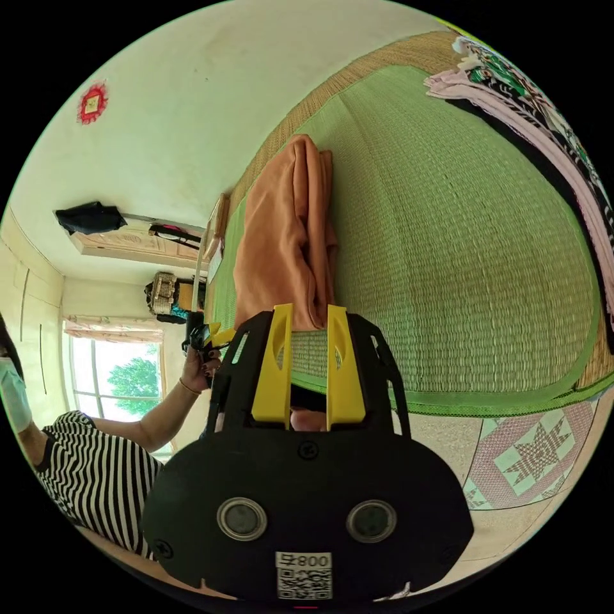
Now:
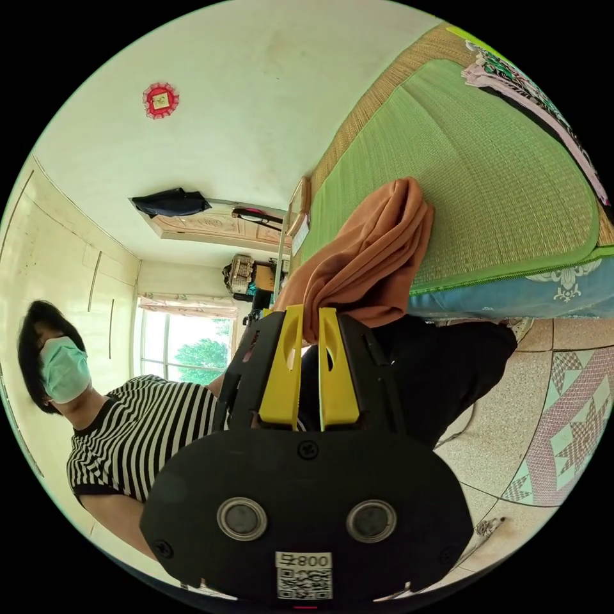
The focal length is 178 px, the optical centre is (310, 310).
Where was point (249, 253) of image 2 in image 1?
[170, 270]
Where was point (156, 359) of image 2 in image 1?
[88, 391]
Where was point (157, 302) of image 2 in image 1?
[81, 327]
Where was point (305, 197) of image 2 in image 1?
[221, 219]
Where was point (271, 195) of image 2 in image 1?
[189, 212]
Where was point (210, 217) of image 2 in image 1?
[129, 233]
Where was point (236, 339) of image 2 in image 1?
[164, 365]
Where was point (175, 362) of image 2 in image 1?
[108, 391]
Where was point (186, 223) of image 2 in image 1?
[105, 238]
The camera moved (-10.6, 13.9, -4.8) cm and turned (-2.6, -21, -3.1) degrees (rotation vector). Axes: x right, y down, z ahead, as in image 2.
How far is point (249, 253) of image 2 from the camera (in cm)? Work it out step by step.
Match in image 1: (170, 270)
Lens distortion: too large to triangulate
Depth by eye ≈ 256.6 cm
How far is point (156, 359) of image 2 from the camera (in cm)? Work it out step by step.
Match in image 1: (88, 391)
Lens distortion: too large to triangulate
Depth by eye ≈ 287.5 cm
